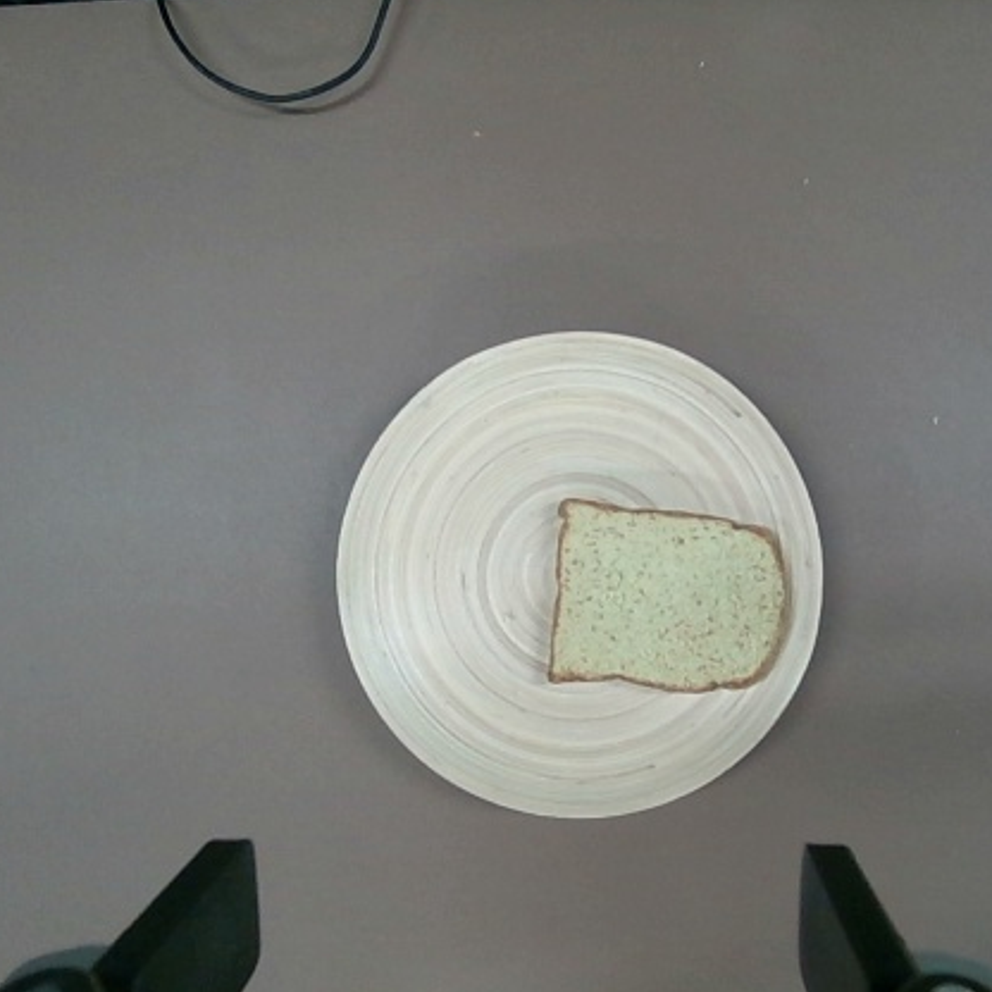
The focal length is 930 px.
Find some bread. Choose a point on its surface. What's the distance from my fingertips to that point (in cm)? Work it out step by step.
Where the fingertips would meet: pixel (529, 898), depth ≈ 16.4 cm
Bread: pixel (668, 597), depth ≈ 57.7 cm
Forward = object depth − fingertip depth = 57.7 − 16.4 = 41.3 cm
Right of the fingertips ≈ 6.1 cm
Down from the fingertips ≈ -3.2 cm
Total distance = √(forward² + right² + down²) = √(41.3² + 6.1² + (-3.2)²) = 41.9 cm
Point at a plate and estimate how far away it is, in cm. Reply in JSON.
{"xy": [449, 566], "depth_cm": 59.9}
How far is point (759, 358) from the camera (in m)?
0.615
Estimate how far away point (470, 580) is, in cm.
60.2
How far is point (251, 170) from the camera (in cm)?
61.1
